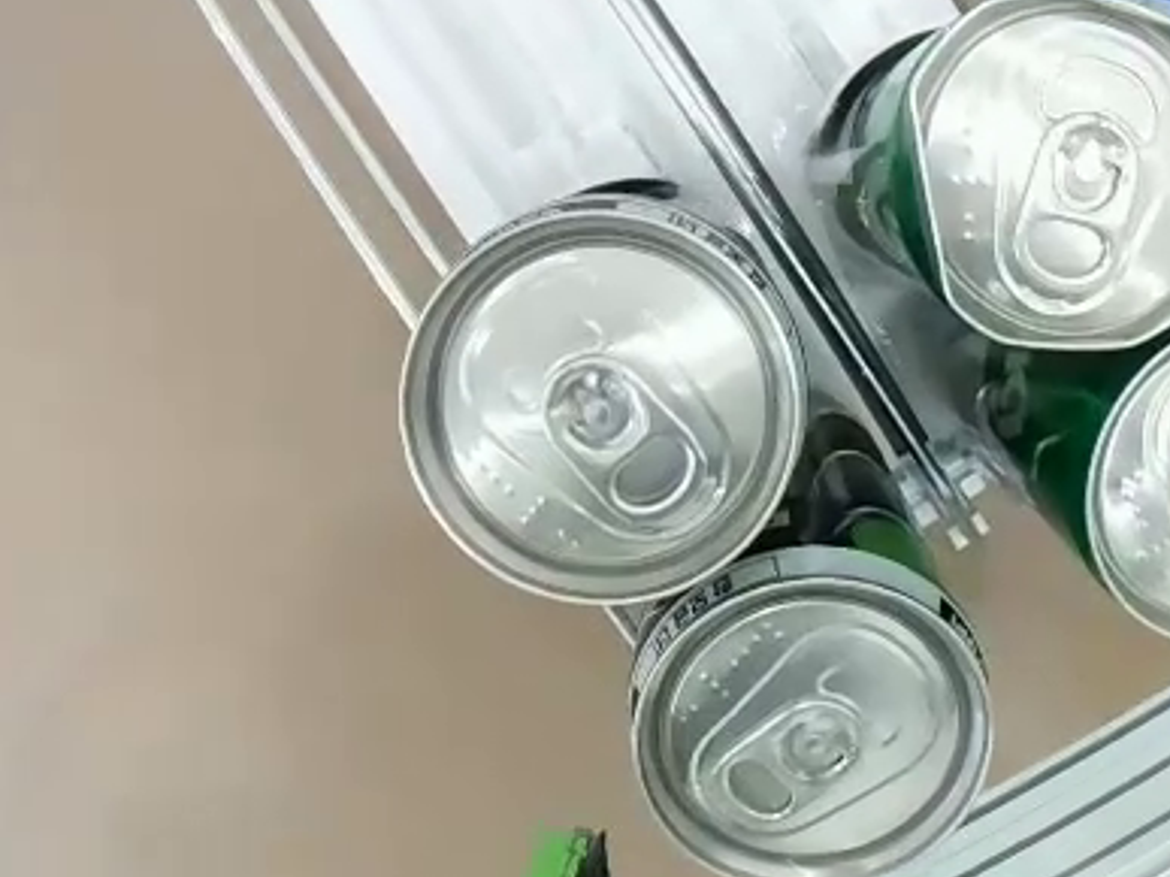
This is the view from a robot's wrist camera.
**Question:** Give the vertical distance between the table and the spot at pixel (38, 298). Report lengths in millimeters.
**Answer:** roughly 0 mm

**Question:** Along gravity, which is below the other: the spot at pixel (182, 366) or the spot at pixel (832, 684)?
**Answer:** the spot at pixel (182, 366)

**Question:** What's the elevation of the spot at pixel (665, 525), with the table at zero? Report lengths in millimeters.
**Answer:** roughly 144 mm

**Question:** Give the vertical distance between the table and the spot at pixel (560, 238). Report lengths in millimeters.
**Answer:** roughly 141 mm

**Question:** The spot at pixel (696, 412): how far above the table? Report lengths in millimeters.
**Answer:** roughly 144 mm

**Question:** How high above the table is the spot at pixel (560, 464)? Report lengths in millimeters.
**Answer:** roughly 143 mm

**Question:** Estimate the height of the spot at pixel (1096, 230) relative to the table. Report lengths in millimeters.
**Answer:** roughly 138 mm

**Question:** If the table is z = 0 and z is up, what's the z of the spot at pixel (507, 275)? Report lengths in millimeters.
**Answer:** roughly 141 mm

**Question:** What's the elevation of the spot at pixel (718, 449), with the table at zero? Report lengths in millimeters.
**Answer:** roughly 144 mm

